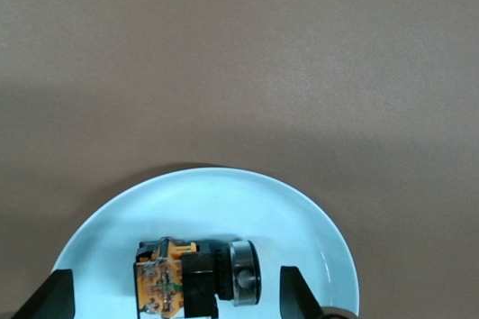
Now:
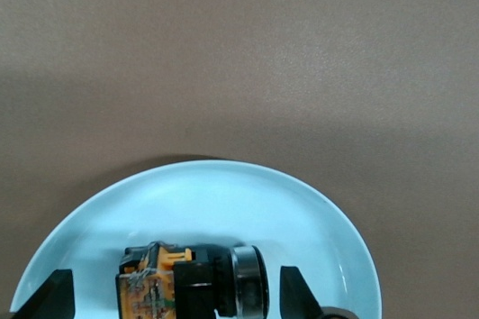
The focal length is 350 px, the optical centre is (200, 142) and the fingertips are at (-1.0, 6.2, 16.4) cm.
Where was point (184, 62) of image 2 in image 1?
[189, 85]
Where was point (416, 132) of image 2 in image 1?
[389, 143]
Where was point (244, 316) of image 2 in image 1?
[240, 299]
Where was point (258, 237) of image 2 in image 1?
[253, 233]
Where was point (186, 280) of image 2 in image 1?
[191, 268]
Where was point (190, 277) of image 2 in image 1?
[195, 266]
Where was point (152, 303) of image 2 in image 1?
[163, 287]
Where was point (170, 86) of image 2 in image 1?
[177, 105]
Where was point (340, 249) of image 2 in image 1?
[324, 245]
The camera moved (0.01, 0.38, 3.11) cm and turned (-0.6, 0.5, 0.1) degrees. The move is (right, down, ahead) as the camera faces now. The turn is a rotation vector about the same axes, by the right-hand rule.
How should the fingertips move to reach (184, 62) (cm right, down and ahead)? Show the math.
Match in image 1: (189, 85)
Lens distortion: small
Corrected for the turn = (189, 85) rotated by (0.6, -0.5, -0.1) degrees = (186, 81)
Disparity in y = 81 − 62 = 19 px
Pixels from centre = 81 − 142 = -61 px
Depth = (focal length × move down − pixels from centre × move ahead) ÷ disparity = (350 × 0.38 − (-61) × 3.11) ÷ 19 = (133 − (-189.71)) ÷ 19 = 322.71 ÷ 19 = 17.0 cm
Right of the camera = (x − centre x) × depth ÷ focal length = (184 − 200) × 17.0 ÷ 350 = -0.8 cm
Down from the camera = (y − centre y) × depth ÷ focal length = (62 − 142) × 17.0 ÷ 350 = -3.9 cm
From the fingertips = (right, down, depth) − fingertips = (-0.8, -3.9, 17.0) − (-1.0, 6.2, 16.4) = (0.2, -10.1, 0.6) cm
Between the fingers? no
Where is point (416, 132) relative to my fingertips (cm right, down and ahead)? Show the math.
Match in image 1: (389, 143)
Lens distortion: small
Corrected for the turn = (389, 143) rotated by (0.6, -0.5, -0.1) degrees = (385, 139)
Disparity in x = 385 − 416 = -31 px
Pixels from centre = 385 − 200 = 185 px
Depth = (focal length × move right − pixels from centre × move ahead) ÷ disparity = (350 × 0.01 − 185 × 3.11) ÷ (-31) = (3.5 − 575.35) ÷ (-31) = -571.85 ÷ (-31) = 18.4 cm
Right of the camera = (x − centre x) × depth ÷ focal length = (416 − 200) × 18.4 ÷ 350 = 11.4 cm
Down from the camera = (y − centre y) × depth ÷ focal length = (132 − 142) × 18.4 ÷ 350 = -0.5 cm
From the fingertips = (right, down, depth) − fingertips = (11.4, -0.5, 18.4) − (-1.0, 6.2, 16.4) = (12.4, -6.7, 2.0) cm
Between the fingers? no
